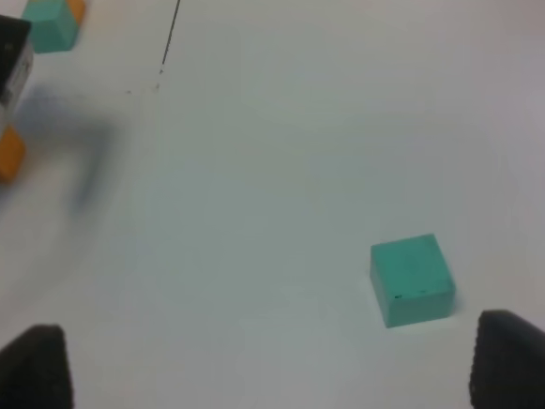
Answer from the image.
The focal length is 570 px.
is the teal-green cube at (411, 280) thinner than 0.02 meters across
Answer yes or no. no
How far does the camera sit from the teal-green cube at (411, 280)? Its depth is about 35 centimeters.
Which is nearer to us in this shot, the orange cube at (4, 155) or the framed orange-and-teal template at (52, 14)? Looks like the orange cube.
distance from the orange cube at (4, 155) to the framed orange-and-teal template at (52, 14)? Close to 18 centimeters.
